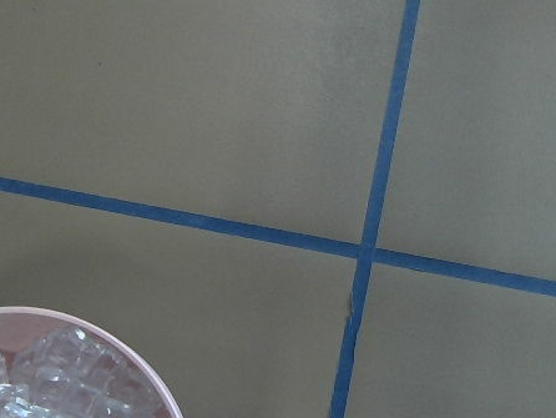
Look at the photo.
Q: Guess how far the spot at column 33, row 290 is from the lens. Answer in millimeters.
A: Approx. 406 mm
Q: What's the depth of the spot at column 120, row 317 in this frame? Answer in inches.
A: Approx. 15.7 in
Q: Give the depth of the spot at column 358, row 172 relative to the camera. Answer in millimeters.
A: Approx. 412 mm
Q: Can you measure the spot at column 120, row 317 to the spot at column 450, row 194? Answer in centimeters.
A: Approx. 24.7 cm
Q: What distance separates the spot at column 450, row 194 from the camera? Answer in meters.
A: Approx. 0.406 m
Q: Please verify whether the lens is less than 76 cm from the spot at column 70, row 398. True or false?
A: True
